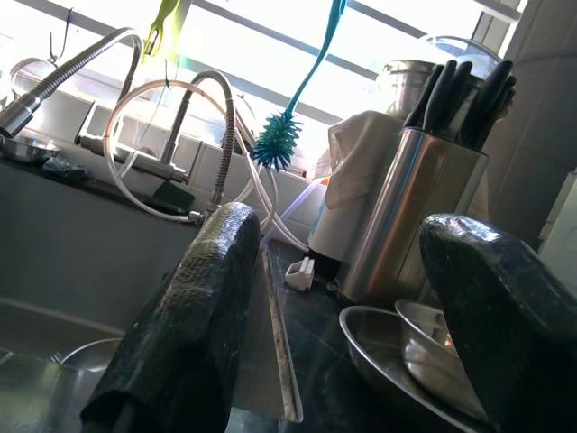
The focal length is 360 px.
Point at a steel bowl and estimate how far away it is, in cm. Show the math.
Location: (24, 149)
Edges: (26, 162), (31, 137)
Span in the image = sqrt((31 - 26)^2 + (162 - 137)^2) = 25 px
True span: about 4.2 cm
Distance = focal length * true span / span in the image = 360 * 4.2 / 25 = 60.5 cm
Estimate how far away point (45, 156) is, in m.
0.581
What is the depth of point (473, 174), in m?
0.454
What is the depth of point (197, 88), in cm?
59.1
